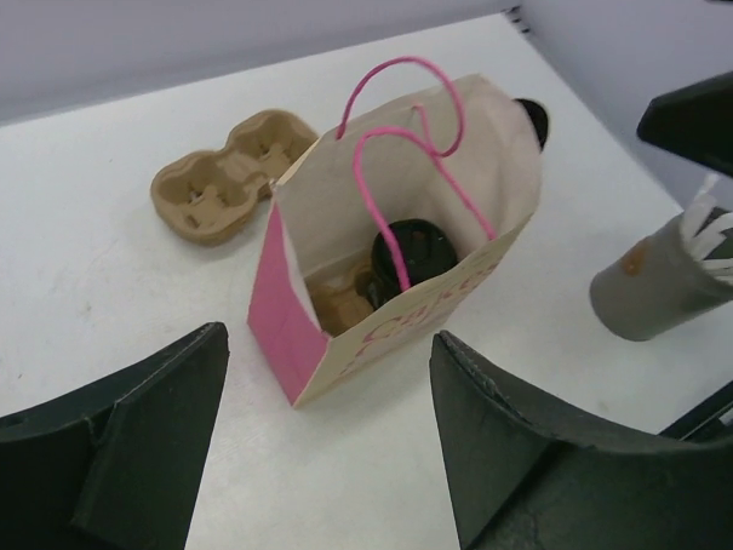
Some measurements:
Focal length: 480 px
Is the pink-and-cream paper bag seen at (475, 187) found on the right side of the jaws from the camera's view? yep
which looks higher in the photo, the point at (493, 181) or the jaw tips the point at (493, 181)
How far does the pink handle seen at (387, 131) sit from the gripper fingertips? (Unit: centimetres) 24.1
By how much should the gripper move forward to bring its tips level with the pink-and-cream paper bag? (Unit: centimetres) 25.7
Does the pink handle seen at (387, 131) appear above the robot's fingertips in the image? yep
